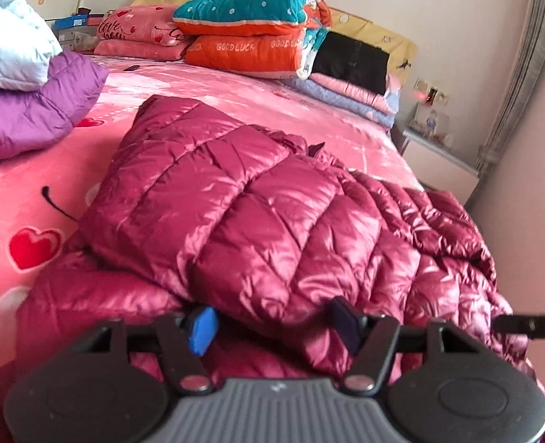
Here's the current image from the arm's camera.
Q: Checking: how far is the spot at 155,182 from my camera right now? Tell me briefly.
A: Estimated at 15.0 cm.
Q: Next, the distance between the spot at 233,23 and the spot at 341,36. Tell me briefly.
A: Roughly 55.2 cm in a straight line.
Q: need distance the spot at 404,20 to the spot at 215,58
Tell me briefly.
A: Estimated: 114.0 cm.
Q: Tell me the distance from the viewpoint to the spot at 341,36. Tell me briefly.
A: The spot at 341,36 sits about 113.6 cm away.
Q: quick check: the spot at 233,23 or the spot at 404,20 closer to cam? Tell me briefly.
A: I'd say the spot at 233,23.
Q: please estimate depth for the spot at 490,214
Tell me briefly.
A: Looks like 126.9 cm.
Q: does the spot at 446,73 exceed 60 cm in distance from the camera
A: yes
